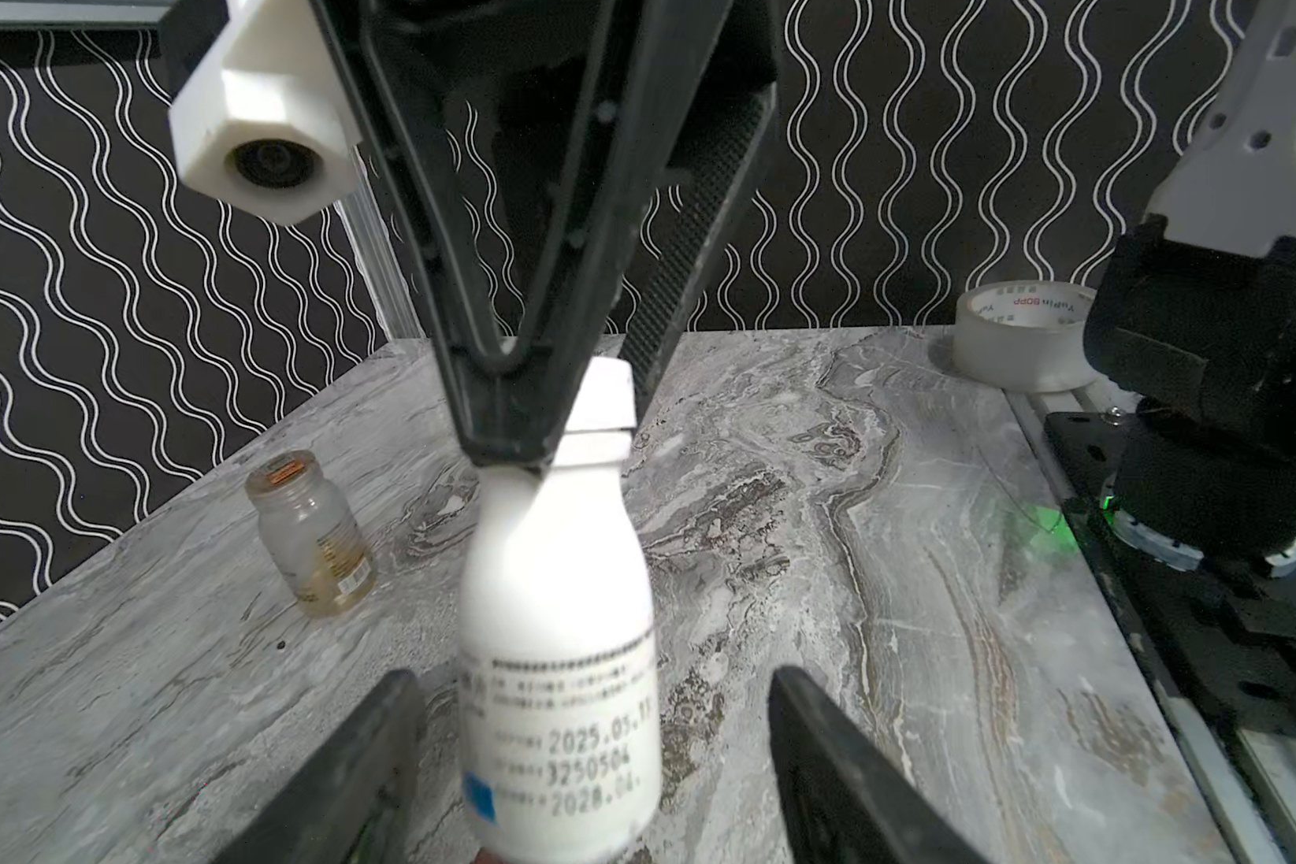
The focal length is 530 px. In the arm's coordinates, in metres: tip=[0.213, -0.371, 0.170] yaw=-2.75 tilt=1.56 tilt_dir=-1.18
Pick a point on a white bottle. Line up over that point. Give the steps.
White bottle: at (560, 751)
Going straight down, the gripper lands at: (593, 689)
Offset right in the picture ~ -0.003 m
Offset up in the picture ~ -0.014 m
Picture right, in the arm's axes = (cos(yaw), sin(yaw)) = (cos(-2.75), sin(-2.75)) = (-0.924, -0.382)
Picture up, in the arm's axes = (-sin(yaw), cos(yaw)) = (0.382, -0.924)
Move = offset right * picture right + offset up * picture up = -0.003 * (-0.924, -0.382) + (-0.014) * (0.382, -0.924) = (-0.003, 0.014) m
New position = tip + move = (0.213, -0.371) + (-0.003, 0.014) = (0.210, -0.357) m
Distance to move = sqrt((-0.003)**2 + 0.014**2) = 0.014 m
Lined up before the move (within 0.02 m)? 0.014 < 0.02, so yes
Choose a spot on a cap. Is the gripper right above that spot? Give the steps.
Cap: at (603, 409)
Going straight down, the gripper lands at: (593, 689)
Offset right in the picture ~ 0.012 m
Offset up in the picture ~ 0.012 m
Picture right, in the arm's axes = (cos(yaw), sin(yaw)) = (cos(-2.75), sin(-2.75)) = (-0.924, -0.382)
Picture up, in the arm's axes = (-sin(yaw), cos(yaw)) = (0.382, -0.924)
Move = offset right * picture right + offset up * picture up = 0.012 * (-0.924, -0.382) + 0.012 * (0.382, -0.924) = (-0.007, -0.016) m
New position = tip + move = (0.213, -0.371) + (-0.007, -0.016) = (0.206, -0.387) m
Distance to move = sqrt((-0.007)**2 + (-0.016)**2) = 0.017 m
Lined up (within 0.02 m)? 0.017 < 0.02, so yes
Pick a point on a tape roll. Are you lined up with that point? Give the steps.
Tape roll: at (1017, 341)
Going straight down, the gripper lands at: (593, 689)
Offset right in the picture ~ 0.296 m
Offset up in the picture ~ 0.292 m
Picture right, in the arm's axes = (cos(yaw), sin(yaw)) = (cos(-2.75), sin(-2.75)) = (-0.924, -0.382)
Picture up, in the arm's axes = (-sin(yaw), cos(yaw)) = (0.382, -0.924)
Move = offset right * picture right + offset up * picture up = 0.296 * (-0.924, -0.382) + 0.292 * (0.382, -0.924) = (-0.162, -0.383) m
New position = tip + move = (0.213, -0.371) + (-0.162, -0.383) = (0.051, -0.754) m
Distance to move = sqrt((-0.162)**2 + (-0.383)**2) = 0.416 m
Lined up (within 0.02 m)? 0.416 >= 0.02, so no
